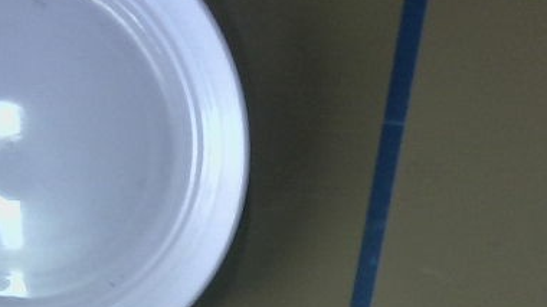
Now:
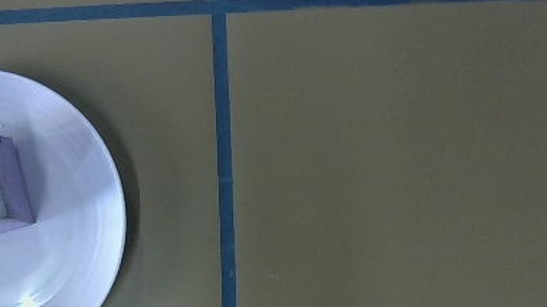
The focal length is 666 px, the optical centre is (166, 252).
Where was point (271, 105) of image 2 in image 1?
[493, 10]
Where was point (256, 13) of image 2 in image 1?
out of view
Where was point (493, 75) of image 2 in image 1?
out of view
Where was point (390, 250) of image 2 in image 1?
out of view
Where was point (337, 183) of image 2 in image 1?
out of view
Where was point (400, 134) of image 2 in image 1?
out of view
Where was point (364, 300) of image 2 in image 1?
out of view
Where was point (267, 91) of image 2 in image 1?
out of view
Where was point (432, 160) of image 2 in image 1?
out of view
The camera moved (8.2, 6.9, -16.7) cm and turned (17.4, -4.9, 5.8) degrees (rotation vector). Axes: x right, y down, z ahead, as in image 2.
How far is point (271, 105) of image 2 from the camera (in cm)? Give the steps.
Match in image 1: (493, 10)
Lens distortion: small
Corrected for the turn = (493, 10) rotated by (-17.4, 4.9, -5.8) degrees = (526, 183)
Disparity in x = 526 - 271 = 255 px
Pixels from centre = 526 - 166 = 360 px
Depth = (focal length * move right - pixels from centre * move ahead) / disparity = (666 * 8.2 - 360 * (-16.7)) / 255 = (5461.2 - (-6012)) / 255 = 11473.2 / 255 = 45.0 cm
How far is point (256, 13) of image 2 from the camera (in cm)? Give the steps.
Match in image 1: out of view, so can't triangulate
Depth by eye ~ 44.9 cm
